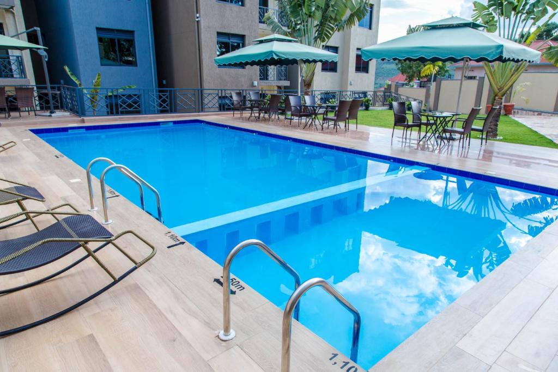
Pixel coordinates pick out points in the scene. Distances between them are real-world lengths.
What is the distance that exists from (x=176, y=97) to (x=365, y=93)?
40.0 ft

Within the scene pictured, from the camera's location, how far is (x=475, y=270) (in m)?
3.83

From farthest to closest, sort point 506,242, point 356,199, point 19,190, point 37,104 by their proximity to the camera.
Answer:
point 37,104 → point 356,199 → point 506,242 → point 19,190

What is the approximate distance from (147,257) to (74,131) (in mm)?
9856

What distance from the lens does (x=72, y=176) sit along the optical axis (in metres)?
5.57

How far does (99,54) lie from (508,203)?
15366 mm

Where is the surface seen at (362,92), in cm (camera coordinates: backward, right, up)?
(-2156, 507, 564)

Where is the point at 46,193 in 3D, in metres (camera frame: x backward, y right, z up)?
(-4.73, -3.09, -0.09)

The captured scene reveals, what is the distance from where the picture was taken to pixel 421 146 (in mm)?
8719

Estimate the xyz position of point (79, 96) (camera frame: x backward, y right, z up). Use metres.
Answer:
(-12.04, -6.73, 3.04)

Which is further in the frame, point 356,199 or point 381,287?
point 356,199

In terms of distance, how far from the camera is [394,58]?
28.0ft

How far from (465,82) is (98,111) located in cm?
2096

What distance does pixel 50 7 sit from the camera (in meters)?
15.3

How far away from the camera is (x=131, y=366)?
1.95 metres

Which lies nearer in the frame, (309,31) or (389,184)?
(389,184)

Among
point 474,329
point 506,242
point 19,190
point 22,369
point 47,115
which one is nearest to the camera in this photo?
point 22,369

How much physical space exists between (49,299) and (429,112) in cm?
904

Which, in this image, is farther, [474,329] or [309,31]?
[309,31]

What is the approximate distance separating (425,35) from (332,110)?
8321 millimetres

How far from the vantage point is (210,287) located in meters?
2.72

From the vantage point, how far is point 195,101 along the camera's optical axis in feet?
49.7

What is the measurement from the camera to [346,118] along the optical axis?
35.2 feet
